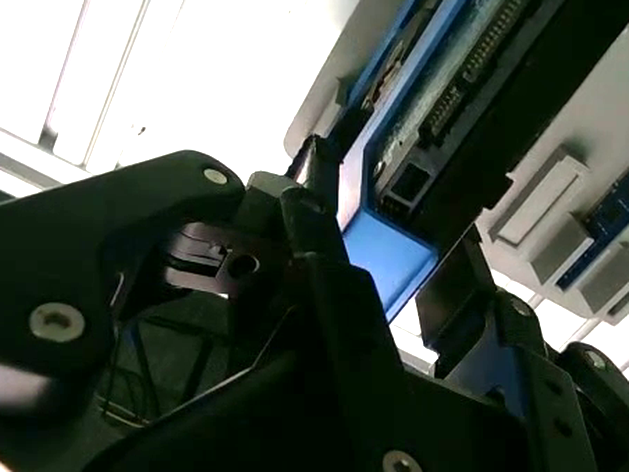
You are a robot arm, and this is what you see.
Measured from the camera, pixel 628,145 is 26 centimeters away.
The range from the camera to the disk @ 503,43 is 11 centimeters.
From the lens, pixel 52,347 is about 6 centimeters away.
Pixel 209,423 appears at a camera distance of 7 centimeters.
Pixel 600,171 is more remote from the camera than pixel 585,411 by 16 centimeters.
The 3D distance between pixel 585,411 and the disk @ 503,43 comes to 7 centimeters.
